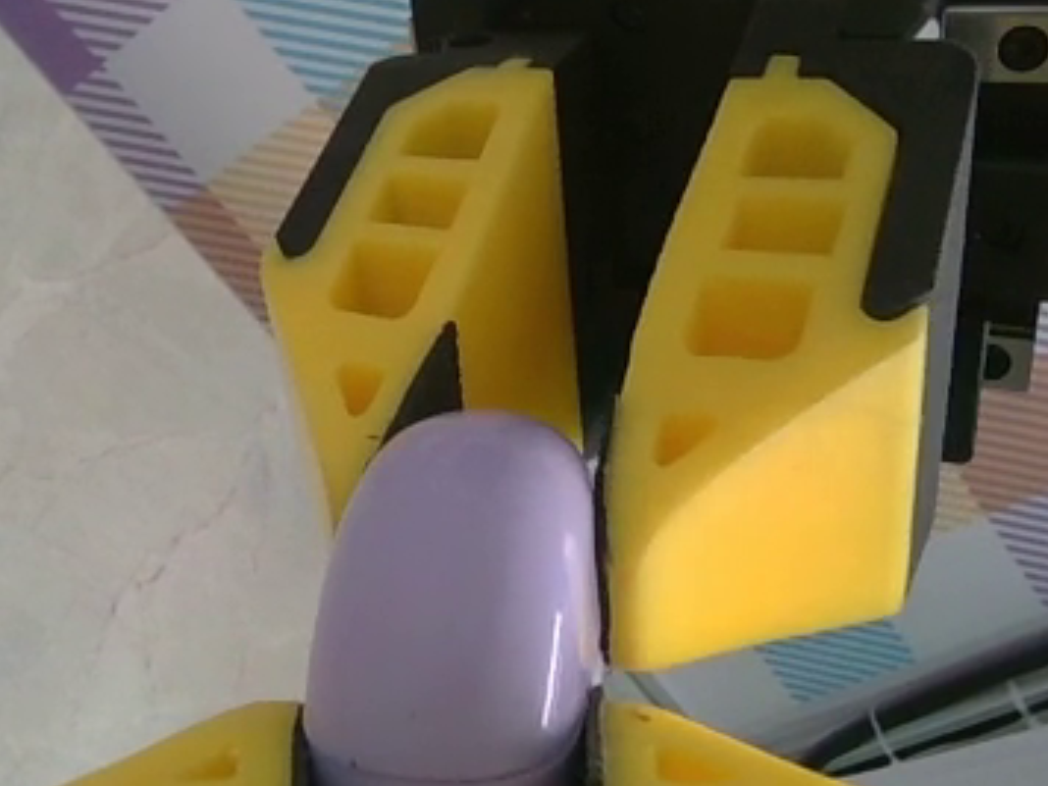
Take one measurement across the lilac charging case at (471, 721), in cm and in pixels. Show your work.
Real size ≈ 1.8 cm
Opposite edges: (307, 706), (580, 732)
Size in pixels = sqrt((580 - 307)^2 + (732 - 706)^2) = 274 px
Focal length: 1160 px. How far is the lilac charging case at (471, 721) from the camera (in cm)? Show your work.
Distance = focal length * real size / size in pixels = 1160 * 1.8 / 274 = 7.6 cm
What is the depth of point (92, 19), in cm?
64.1
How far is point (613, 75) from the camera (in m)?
0.16
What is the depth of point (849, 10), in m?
0.13
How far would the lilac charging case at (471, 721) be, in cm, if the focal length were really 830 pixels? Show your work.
Distance = focal length * real size / size in pixels = 830 * 1.8 / 274 = 5.5 cm
